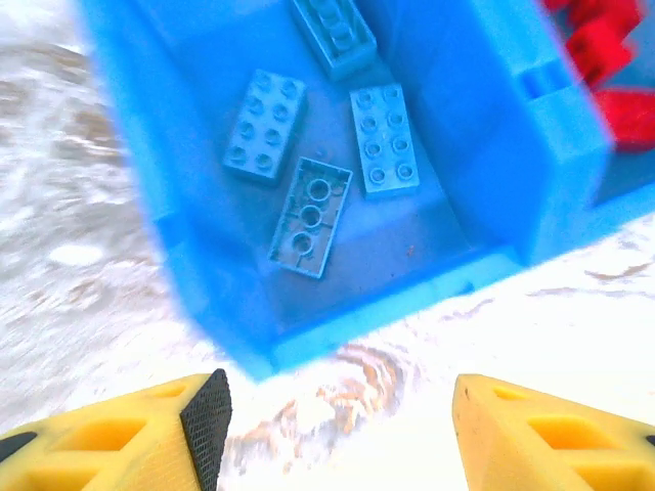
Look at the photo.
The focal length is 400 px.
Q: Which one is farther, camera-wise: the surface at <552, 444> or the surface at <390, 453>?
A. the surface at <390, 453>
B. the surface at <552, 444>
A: A. the surface at <390, 453>
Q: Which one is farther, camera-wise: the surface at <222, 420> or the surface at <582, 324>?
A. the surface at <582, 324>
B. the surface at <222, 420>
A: A. the surface at <582, 324>
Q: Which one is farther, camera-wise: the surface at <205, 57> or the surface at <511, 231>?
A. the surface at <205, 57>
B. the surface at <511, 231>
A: A. the surface at <205, 57>
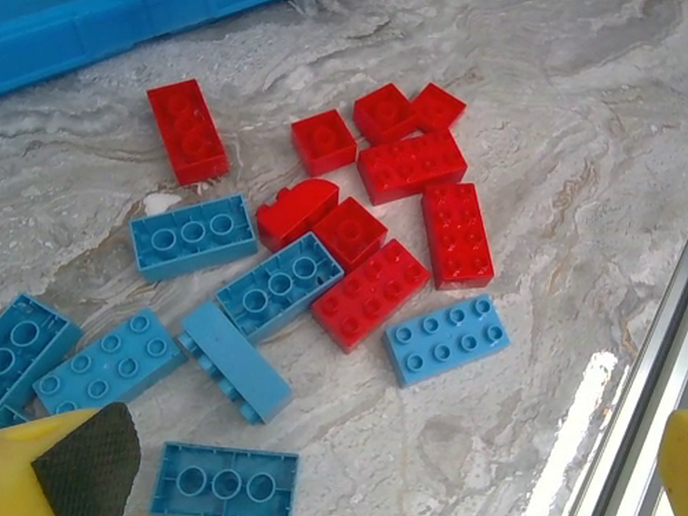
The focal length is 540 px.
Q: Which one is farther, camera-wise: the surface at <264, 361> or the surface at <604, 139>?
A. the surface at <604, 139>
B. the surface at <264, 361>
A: A. the surface at <604, 139>
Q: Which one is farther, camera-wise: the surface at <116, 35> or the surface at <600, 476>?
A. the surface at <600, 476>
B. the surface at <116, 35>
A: B. the surface at <116, 35>
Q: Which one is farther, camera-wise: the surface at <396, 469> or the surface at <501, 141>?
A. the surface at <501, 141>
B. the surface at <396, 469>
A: A. the surface at <501, 141>
